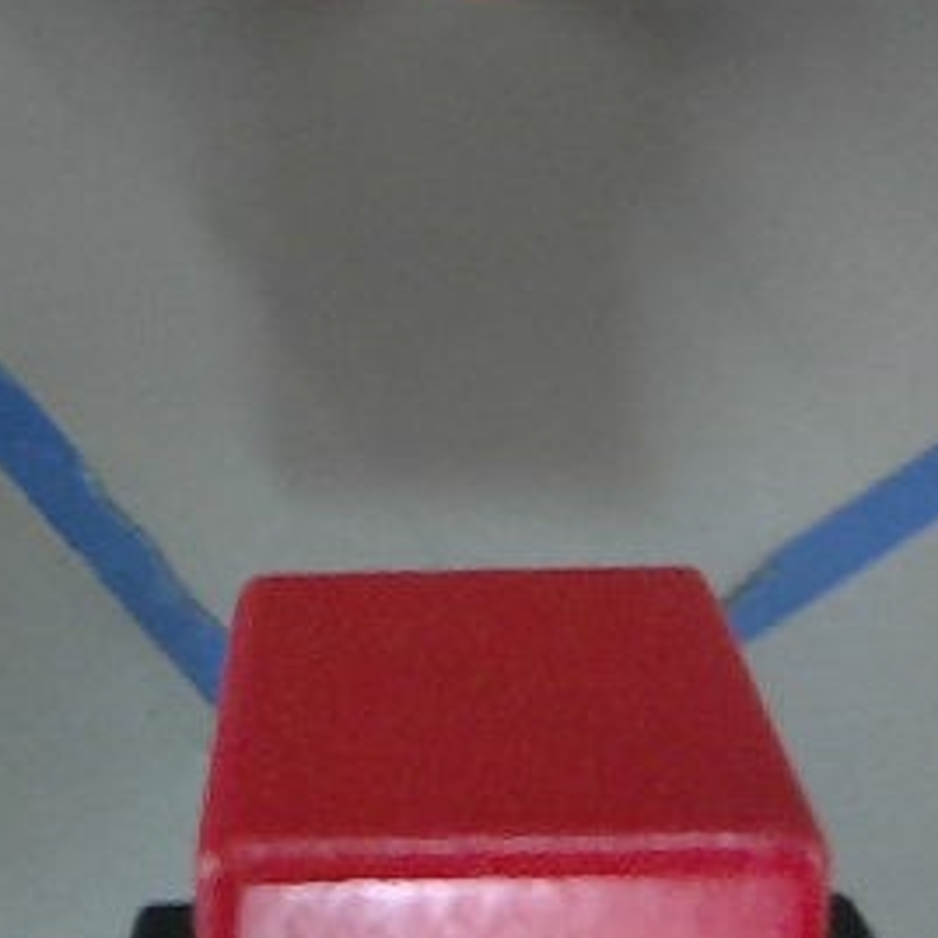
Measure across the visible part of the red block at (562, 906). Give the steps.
True size ≈ 5.0 cm
Edges: (197, 906), (824, 906)
Apparent size = 824 - 197 = 627 px
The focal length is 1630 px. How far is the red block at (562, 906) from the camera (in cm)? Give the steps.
Distance from the camera = focal length * true size / apparent size = 1630 * 5.0 / 627 = 13.0 cm
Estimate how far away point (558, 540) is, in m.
0.229
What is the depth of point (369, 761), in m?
0.138
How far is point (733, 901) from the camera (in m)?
0.128
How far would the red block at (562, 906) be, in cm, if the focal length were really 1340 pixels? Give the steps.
Distance from the camera = focal length * true size / apparent size = 1340 * 5.0 / 627 = 10.7 cm
